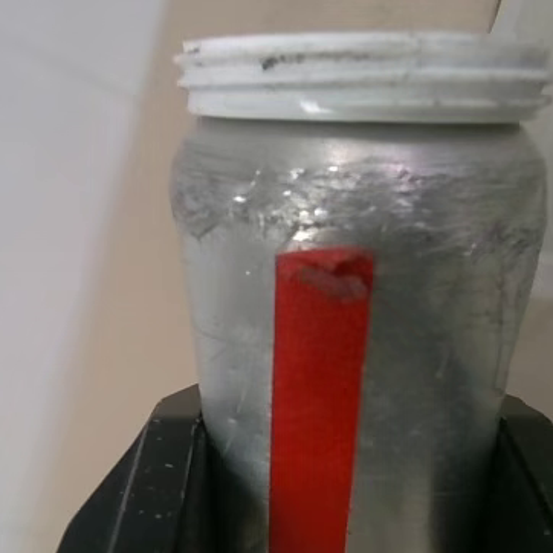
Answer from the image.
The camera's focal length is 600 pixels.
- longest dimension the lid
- 3.8 cm
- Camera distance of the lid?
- 5.7 cm
